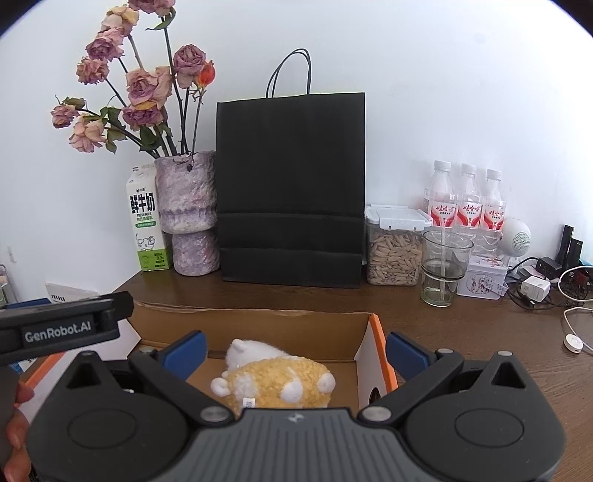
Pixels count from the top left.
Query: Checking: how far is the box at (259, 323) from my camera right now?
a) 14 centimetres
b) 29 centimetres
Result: b) 29 centimetres
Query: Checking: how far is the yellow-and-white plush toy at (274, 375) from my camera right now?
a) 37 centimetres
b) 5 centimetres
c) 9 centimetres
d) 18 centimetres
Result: d) 18 centimetres
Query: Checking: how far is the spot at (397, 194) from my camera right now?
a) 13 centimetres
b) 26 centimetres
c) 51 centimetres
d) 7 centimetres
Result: c) 51 centimetres
